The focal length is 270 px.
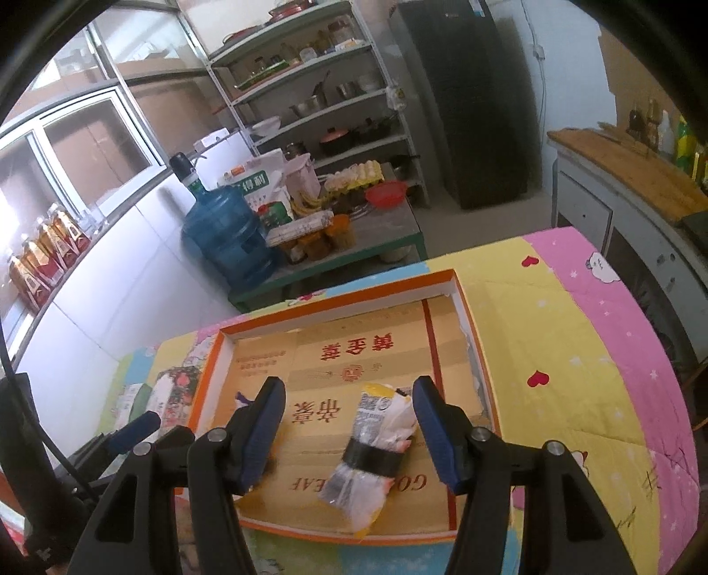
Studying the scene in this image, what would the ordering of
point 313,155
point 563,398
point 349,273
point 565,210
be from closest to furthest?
point 563,398 < point 565,210 < point 349,273 < point 313,155

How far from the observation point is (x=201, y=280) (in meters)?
0.943

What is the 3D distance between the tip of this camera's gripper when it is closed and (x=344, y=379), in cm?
12.4

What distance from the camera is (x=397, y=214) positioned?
96.9 centimetres

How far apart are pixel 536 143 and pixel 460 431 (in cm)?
212.4

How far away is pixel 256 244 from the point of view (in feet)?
3.181

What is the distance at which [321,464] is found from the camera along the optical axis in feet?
0.660

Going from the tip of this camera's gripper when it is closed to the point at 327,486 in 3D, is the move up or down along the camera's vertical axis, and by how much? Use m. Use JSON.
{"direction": "down", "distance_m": 0.092}

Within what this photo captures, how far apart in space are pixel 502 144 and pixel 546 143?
0.361 metres

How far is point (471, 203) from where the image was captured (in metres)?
1.677

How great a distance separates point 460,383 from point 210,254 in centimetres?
101.0

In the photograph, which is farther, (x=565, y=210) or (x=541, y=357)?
(x=565, y=210)

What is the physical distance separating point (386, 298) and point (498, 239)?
1.488 meters

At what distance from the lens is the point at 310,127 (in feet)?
5.514

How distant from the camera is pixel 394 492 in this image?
0.550ft

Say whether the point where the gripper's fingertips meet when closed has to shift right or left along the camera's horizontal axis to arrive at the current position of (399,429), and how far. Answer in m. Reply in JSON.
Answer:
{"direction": "right", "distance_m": 0.032}

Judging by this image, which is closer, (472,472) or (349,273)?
(472,472)

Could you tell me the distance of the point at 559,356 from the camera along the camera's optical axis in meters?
0.181

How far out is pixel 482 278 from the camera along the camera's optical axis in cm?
27.2

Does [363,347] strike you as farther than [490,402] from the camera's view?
Yes

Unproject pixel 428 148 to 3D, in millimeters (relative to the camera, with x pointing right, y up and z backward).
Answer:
(601, 1246, -1787)

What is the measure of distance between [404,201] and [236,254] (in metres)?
0.689

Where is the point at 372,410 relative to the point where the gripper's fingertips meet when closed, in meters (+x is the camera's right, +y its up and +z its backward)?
(0.014, -0.036, -0.055)

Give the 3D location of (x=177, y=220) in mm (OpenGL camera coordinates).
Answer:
(-672, 345, -859)

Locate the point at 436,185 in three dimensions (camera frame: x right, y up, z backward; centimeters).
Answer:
(71.4, 103.3, -202.9)

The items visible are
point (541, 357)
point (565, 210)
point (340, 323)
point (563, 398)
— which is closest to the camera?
point (563, 398)

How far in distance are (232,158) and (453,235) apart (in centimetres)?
144.2
